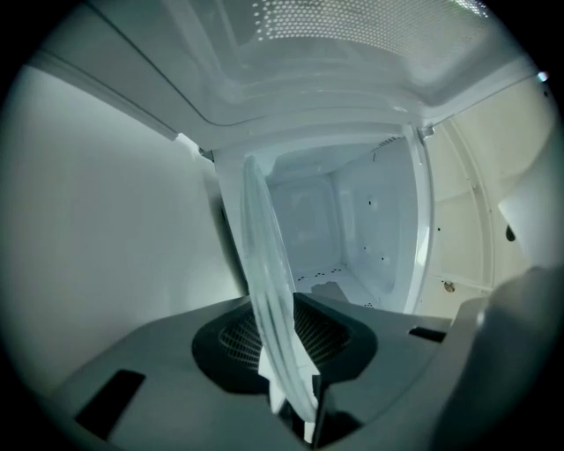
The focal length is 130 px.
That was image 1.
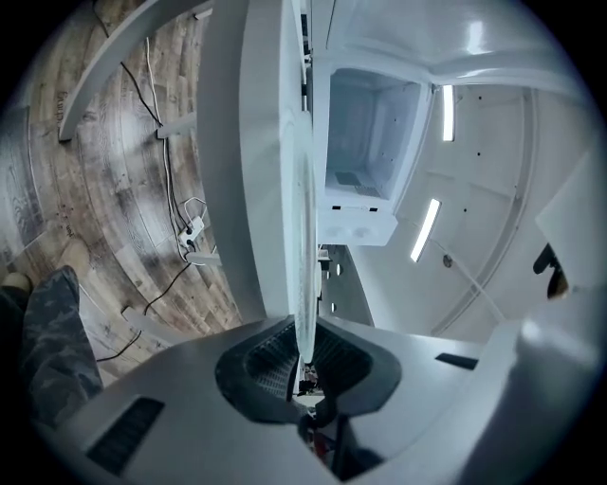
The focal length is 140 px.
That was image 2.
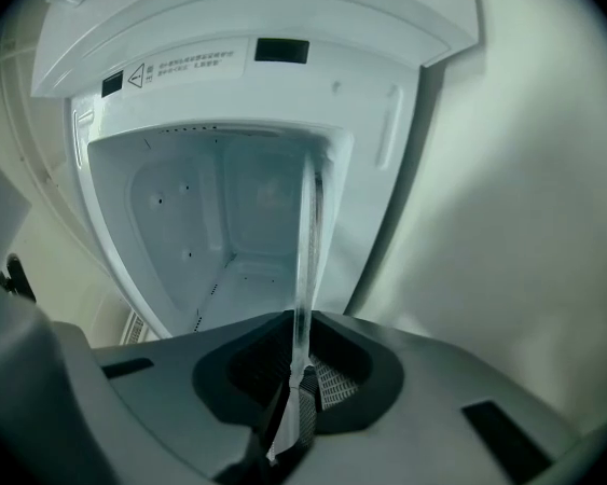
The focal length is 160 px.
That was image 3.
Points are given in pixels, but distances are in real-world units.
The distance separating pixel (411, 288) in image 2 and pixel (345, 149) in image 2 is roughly 377.1 cm.
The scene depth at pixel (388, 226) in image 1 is 18.4 cm.
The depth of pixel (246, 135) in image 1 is 8.6 cm.
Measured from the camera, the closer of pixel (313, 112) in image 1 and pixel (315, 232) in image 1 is pixel (313, 112) in image 1.
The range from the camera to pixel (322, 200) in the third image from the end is 35.9 cm.
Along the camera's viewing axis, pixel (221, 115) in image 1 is 6.1 cm out.
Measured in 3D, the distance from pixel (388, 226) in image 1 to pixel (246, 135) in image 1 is 23.5 cm.
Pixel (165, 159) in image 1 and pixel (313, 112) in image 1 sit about 11.4 cm from each other.
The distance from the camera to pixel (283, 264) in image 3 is 41.4 cm.
